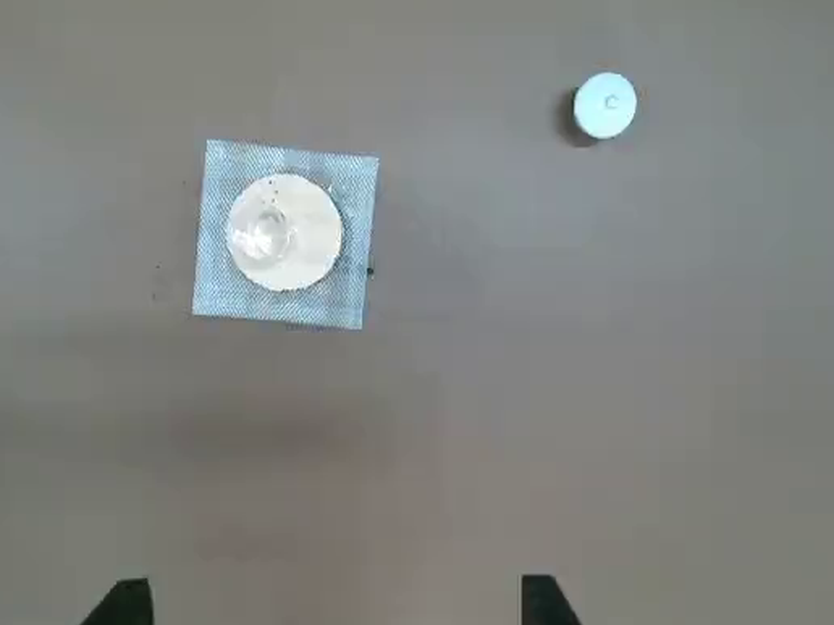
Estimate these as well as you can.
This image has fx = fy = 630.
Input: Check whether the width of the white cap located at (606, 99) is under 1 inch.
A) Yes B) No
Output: B)
